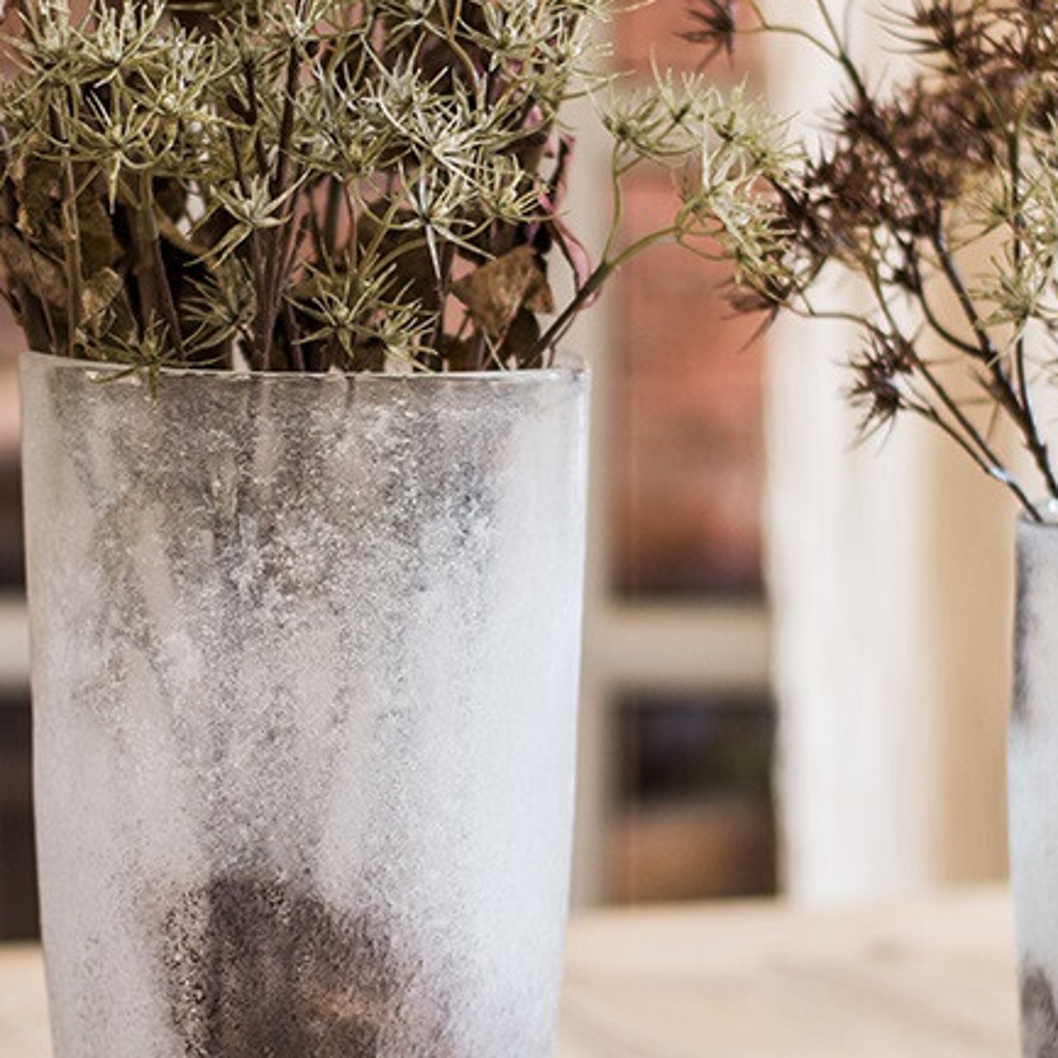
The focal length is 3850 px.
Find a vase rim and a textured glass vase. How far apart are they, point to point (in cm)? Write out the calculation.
Vase rim: pixel (323, 377), depth: about 99.5 cm
Textured glass vase: pixel (301, 849), depth: about 100.9 cm
Offset in the image plane: about 12.2 cm
Depth offset = 100.9 - 99.5 = 1.4 cm
Total distance = sqrt(offset in the image plane^2 + depth offset^2) = sqrt(12.2^2 + 1.4^2) = 12.3 cm
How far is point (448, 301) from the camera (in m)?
1.038
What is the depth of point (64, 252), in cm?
100.3
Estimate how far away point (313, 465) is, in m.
0.998
